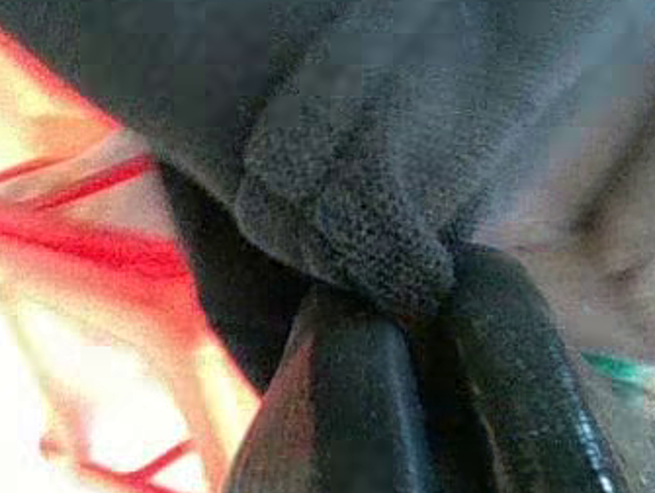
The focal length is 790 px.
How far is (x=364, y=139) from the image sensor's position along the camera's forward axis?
0.261 feet

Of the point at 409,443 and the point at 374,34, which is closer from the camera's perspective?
the point at 409,443

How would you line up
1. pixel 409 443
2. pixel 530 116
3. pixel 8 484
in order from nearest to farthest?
pixel 409 443 < pixel 530 116 < pixel 8 484

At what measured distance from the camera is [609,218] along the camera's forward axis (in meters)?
0.85

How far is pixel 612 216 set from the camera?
0.85 metres

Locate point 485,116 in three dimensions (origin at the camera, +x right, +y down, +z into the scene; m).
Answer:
(0.016, -0.013, 0.084)

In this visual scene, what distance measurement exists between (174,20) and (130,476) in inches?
30.07

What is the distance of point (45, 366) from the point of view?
792 millimetres

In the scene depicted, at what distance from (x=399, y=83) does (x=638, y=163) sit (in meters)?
0.85

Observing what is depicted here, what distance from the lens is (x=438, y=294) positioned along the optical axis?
7.5 centimetres

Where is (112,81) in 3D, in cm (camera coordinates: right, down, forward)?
(-2.5, -1.9, 9.0)

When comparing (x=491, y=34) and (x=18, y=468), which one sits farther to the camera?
(x=18, y=468)

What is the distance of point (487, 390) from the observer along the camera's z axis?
6.5 centimetres

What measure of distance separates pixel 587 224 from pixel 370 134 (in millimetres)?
833

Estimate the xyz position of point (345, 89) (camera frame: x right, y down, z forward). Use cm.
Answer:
(0.2, -1.6, 8.2)

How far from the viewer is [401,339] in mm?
73

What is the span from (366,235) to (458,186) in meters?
0.01

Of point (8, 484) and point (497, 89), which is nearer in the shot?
point (497, 89)

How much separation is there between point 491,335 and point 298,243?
0.069ft

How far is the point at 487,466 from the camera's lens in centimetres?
6.2

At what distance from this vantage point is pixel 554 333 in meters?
0.07

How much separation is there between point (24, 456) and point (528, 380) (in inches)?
35.24

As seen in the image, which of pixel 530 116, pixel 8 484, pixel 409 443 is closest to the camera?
pixel 409 443
